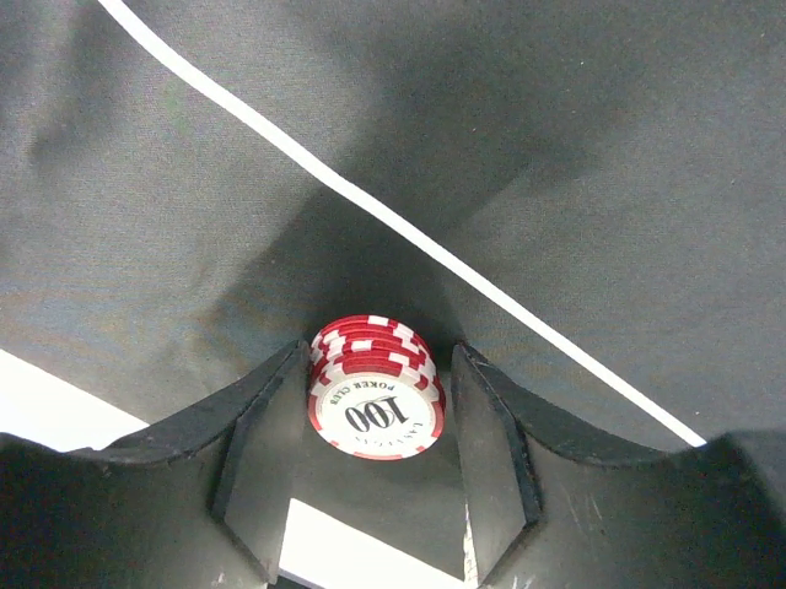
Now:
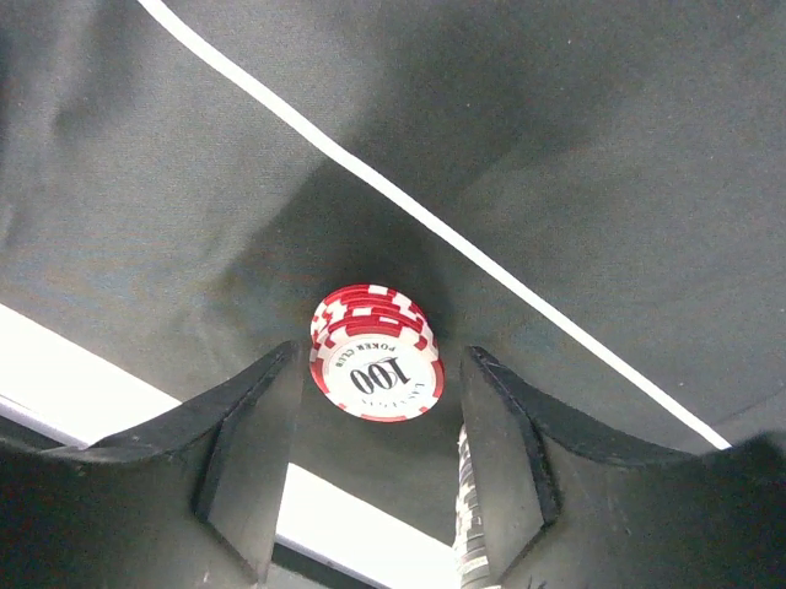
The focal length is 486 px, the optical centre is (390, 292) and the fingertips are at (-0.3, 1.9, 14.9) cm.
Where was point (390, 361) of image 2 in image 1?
[388, 400]
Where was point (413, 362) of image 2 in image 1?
[412, 402]
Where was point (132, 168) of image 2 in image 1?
[115, 197]
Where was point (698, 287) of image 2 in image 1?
[716, 315]
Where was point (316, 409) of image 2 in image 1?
[313, 442]
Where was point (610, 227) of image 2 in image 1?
[624, 254]
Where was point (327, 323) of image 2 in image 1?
[323, 355]
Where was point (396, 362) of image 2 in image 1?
[394, 401]
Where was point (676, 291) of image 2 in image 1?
[692, 319]
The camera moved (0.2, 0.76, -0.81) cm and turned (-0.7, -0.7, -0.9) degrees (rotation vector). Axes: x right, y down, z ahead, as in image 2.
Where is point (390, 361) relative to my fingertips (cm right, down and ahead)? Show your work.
In image 1: (388, 400)
Lens distortion: small
With the camera's turn undone = (388, 400) rotated by (0.7, 0.7, 0.9) degrees = (392, 394)
Parallax in y = 394 - 361 = 33 px
Pixels from centre = 394 - 292 = 102 px
Depth = (focal length * move down - pixels from centre * move ahead) / parallax = (486 * 0.76 - 102 * (-0.81)) / 33 = (369.36 - (-82.62)) / 33 = 451.98 / 33 = 13.7 cm
Right of the camera = (x - centre x) * depth / focal length = (390 - 390) * 13.7 / 486 = 0.0 cm
Down from the camera = (y - centre y) * depth / focal length = (361 - 292) * 13.7 / 486 = 1.9 cm
Offset = (right, down, depth) - fingertips = (0.0, 1.9, 13.7) - (-0.3, 1.9, 14.9) = (0.3, 0.0, -1.2) cm
If I closed now, would that point be between the fingertips? yes
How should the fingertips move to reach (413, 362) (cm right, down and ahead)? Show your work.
In image 1: (412, 402)
Lens distortion: small
With the camera's turn undone = (412, 402) rotated by (0.7, 0.7, 0.9) degrees = (416, 396)
Parallax in y = 396 - 362 = 34 px
Pixels from centre = 396 - 292 = 104 px
Depth = (focal length * move down - pixels from centre * move ahead) / parallax = (486 * 0.76 - 104 * (-0.81)) / 34 = (369.36 - (-84.24)) / 34 = 453.6 / 34 = 13.3 cm
Right of the camera = (x - centre x) * depth / focal length = (413 - 390) * 13.3 / 486 = 0.6 cm
Down from the camera = (y - centre y) * depth / focal length = (362 - 292) * 13.3 / 486 = 1.9 cm
Offset = (right, down, depth) - fingertips = (0.6, 1.9, 13.3) - (-0.3, 1.9, 14.9) = (0.9, 0.0, -1.6) cm
If I closed now, would that point be between the fingertips? maybe
